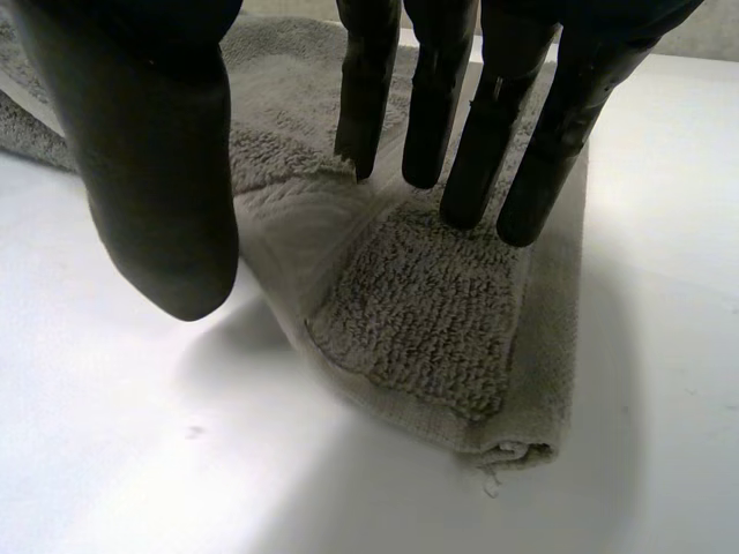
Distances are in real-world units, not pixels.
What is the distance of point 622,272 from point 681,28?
551 mm

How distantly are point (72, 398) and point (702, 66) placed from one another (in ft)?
1.999

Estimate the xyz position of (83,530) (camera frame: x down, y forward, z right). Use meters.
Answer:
(0.052, 0.091, -0.057)

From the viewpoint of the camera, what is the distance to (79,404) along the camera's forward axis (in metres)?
0.111

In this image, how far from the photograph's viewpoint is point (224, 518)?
91mm

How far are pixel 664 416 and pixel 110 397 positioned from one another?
134mm

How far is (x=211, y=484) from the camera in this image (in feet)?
0.315

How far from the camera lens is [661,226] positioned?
0.171m

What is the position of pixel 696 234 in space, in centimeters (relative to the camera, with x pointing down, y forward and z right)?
(-1.4, 16.7, 12.3)

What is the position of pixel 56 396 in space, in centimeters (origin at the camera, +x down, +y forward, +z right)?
(3.1, 11.3, -7.8)

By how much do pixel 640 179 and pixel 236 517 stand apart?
0.709ft

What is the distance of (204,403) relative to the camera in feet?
0.362

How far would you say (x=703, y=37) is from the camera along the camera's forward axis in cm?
51.8

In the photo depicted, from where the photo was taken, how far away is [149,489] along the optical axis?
9.6 cm

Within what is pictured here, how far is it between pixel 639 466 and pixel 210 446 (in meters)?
0.094

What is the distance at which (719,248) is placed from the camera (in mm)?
160

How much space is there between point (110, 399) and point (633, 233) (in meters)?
0.177

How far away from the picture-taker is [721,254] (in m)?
0.157
